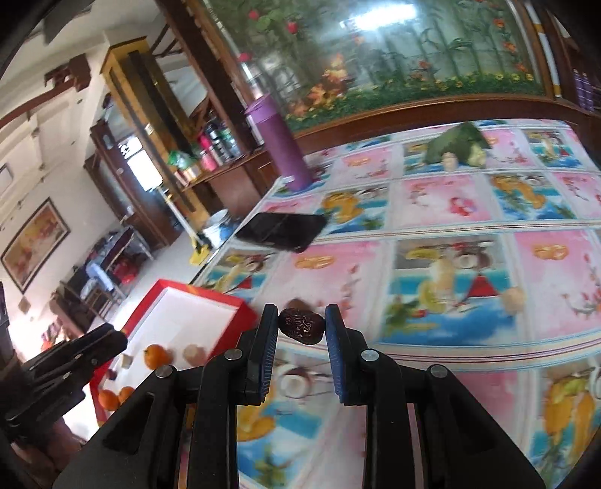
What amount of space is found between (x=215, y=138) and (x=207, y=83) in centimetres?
49.4

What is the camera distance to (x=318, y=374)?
0.573ft

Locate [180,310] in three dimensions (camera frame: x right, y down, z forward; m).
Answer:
(-0.180, 0.091, 0.312)

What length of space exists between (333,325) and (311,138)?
134.5cm

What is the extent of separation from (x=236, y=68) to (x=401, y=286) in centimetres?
157.8

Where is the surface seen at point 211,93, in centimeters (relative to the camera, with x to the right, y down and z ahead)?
(-60.5, -108.7, 124.3)

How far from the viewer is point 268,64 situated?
1.063 meters

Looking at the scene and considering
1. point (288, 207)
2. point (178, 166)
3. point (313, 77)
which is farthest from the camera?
point (178, 166)

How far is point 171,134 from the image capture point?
1.709 m

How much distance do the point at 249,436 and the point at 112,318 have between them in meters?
3.597

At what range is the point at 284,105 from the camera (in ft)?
4.134

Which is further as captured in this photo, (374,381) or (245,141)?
(245,141)

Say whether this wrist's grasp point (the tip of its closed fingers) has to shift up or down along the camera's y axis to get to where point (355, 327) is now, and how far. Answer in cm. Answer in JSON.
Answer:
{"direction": "down", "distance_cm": 3.2}

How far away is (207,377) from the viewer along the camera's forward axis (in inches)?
2.51

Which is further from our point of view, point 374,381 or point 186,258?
point 186,258

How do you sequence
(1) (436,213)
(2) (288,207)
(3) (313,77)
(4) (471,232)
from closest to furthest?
(4) (471,232) < (1) (436,213) < (2) (288,207) < (3) (313,77)

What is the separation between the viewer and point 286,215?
0.395 meters

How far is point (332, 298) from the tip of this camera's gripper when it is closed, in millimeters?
111

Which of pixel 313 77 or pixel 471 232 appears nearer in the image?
pixel 471 232

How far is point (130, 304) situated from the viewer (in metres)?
2.475

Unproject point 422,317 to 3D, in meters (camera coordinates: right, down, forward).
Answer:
(0.105, 0.056, 0.171)

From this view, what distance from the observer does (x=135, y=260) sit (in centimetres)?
354.6

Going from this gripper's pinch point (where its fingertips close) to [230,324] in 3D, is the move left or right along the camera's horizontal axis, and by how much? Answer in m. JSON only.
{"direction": "left", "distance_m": 0.067}

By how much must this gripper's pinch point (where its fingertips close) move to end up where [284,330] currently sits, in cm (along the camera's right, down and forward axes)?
(-0.9, 0.7, -0.7)

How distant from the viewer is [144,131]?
5.343 ft

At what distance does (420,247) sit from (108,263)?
3.804 meters

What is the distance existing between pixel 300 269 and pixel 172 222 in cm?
384.4
